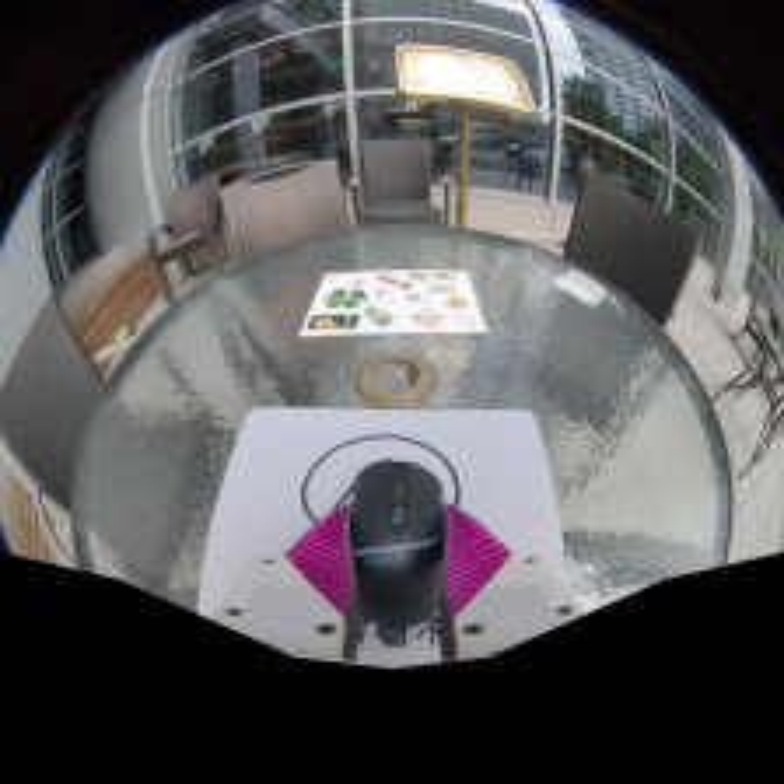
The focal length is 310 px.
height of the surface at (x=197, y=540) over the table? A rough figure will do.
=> Its height is 0cm.
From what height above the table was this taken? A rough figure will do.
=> The camera is at 21cm.
